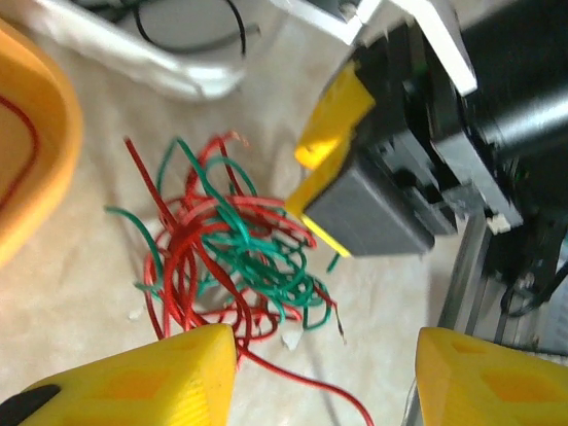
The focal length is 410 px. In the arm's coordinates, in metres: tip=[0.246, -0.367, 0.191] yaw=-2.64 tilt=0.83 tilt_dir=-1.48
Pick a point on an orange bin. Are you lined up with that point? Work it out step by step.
Orange bin: pixel (39, 108)
Spot straight below the gripper: (210, 329)
Offset right in the picture ≈ -0.107 m
Offset up in the picture ≈ 0.117 m
Picture right, in the arm's axes = (cos(yaw), sin(yaw)) = (cos(-2.64), sin(-2.64)) = (-0.877, -0.481)
Picture up, in the arm's axes = (-sin(yaw), cos(yaw)) = (0.481, -0.877)
Move = offset right × picture right + offset up × picture up = -0.107 × (-0.877, -0.481) + 0.117 × (0.481, -0.877) = (0.150, -0.051) m
Goal = tip + move = (0.246, -0.367) + (0.150, -0.051) = (0.396, -0.418) m
Length of the move = √(0.150² + (-0.051)²) = 0.158 m
Lined up (within 0.02 m)? 0.158 ≥ 0.02, so no
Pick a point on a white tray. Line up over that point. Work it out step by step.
White tray: pixel (192, 18)
Spot straight below the gripper: (210, 329)
Offset right in the picture ≈ -0.033 m
Offset up in the picture ≈ 0.211 m
Picture right, in the arm's axes = (cos(yaw), sin(yaw)) = (cos(-2.64), sin(-2.64)) = (-0.877, -0.481)
Picture up, in the arm's axes = (-sin(yaw), cos(yaw)) = (0.481, -0.877)
Move = offset right × picture right + offset up × picture up = -0.033 × (-0.877, -0.481) + 0.211 × (0.481, -0.877) = (0.130, -0.169) m
Goal = tip + move = (0.246, -0.367) + (0.130, -0.169) = (0.376, -0.536) m
Length of the move = √(0.130² + (-0.169)²) = 0.213 m
Lined up before the move (within 0.02 m)? 0.213 ≥ 0.02, so no
